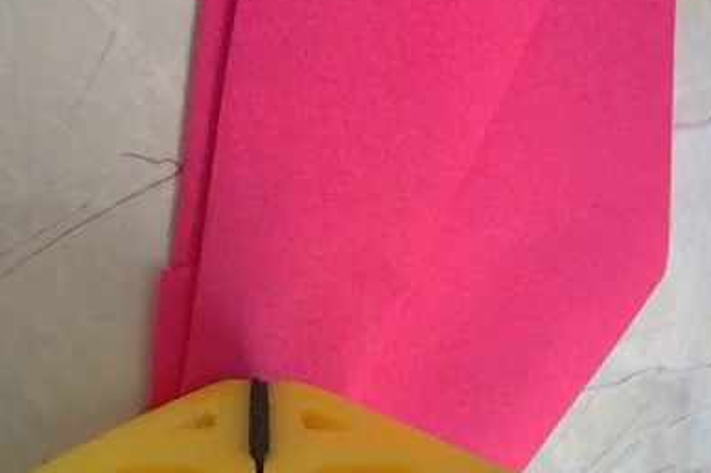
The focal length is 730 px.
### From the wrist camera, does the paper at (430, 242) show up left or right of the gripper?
Right

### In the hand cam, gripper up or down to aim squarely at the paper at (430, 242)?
Up

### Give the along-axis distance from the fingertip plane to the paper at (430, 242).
2 cm

